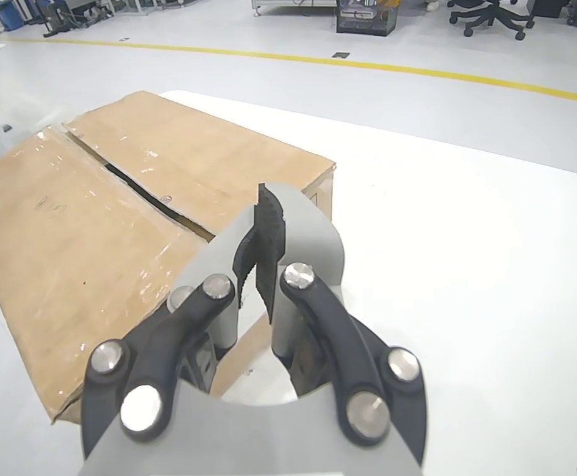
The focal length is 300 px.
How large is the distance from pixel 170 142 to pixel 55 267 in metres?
0.151

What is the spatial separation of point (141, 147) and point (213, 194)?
0.117 meters

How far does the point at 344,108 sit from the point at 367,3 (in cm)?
130.2

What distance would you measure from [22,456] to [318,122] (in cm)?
118.5

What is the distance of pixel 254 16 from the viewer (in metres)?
3.024

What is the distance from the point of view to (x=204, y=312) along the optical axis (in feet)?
0.265

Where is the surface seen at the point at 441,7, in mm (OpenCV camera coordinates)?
(1480, -2204, 2642)

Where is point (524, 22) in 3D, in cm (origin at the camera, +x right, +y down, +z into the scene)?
(194.4, -174.5, 223.8)

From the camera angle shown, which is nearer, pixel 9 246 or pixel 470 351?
pixel 9 246

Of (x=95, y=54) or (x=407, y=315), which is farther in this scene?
(x=95, y=54)

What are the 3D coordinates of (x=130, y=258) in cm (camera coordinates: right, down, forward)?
(-10.9, 1.4, 19.9)

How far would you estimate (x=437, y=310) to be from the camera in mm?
330

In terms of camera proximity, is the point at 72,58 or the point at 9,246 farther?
the point at 72,58

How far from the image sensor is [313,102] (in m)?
1.789

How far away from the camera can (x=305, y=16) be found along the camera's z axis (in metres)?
2.834

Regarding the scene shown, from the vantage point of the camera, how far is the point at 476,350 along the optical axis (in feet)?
0.992

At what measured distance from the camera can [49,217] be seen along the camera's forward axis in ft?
0.757

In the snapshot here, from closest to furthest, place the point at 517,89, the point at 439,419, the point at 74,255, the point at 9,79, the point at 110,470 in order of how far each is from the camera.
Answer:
the point at 110,470 → the point at 74,255 → the point at 439,419 → the point at 517,89 → the point at 9,79

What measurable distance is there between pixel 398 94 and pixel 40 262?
1998mm

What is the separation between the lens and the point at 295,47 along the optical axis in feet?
7.757

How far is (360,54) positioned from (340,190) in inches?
86.55

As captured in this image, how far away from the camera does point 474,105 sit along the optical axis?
163.9cm

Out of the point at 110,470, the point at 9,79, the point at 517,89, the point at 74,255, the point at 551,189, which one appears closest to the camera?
the point at 110,470
